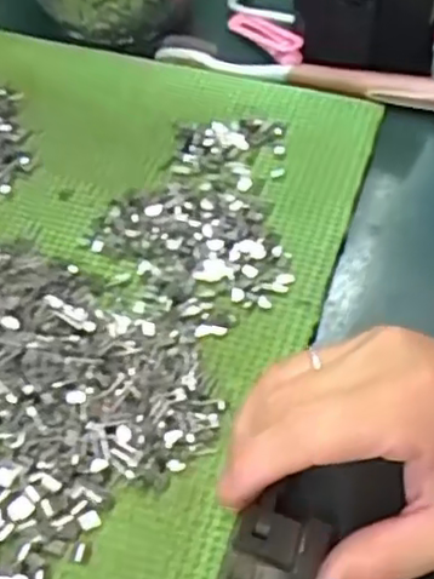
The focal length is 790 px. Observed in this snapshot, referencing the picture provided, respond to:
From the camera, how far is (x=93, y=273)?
35.4cm

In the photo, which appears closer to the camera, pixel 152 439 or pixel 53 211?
pixel 152 439

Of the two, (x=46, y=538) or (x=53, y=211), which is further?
(x=53, y=211)

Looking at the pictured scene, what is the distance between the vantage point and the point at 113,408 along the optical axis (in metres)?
0.296

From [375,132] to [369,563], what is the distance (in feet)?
0.804

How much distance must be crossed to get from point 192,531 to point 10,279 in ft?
0.423

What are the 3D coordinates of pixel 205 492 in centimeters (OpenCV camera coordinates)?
(-0.4, 7.4, 28.2)

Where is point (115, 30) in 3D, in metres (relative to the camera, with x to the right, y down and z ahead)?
(-0.056, -0.144, 0.473)

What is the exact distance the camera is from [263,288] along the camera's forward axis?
1.121 feet

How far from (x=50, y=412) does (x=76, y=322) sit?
4.5 centimetres

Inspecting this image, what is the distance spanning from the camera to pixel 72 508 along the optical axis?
27.6 centimetres

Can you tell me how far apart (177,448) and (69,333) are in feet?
0.211

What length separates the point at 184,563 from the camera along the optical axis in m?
0.265

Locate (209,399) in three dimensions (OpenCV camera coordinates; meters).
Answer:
(-0.003, 0.043, 0.304)

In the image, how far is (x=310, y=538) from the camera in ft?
0.840

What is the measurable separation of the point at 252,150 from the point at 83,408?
0.562ft

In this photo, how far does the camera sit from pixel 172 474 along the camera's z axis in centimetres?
28.6

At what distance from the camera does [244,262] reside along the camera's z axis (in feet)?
1.154

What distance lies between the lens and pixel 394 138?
16.66 inches

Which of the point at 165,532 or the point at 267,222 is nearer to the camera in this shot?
the point at 165,532

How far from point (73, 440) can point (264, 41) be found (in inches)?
11.13

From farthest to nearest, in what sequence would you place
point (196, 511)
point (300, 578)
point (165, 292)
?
1. point (165, 292)
2. point (196, 511)
3. point (300, 578)

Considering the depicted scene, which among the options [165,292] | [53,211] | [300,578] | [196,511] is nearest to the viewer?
[300,578]
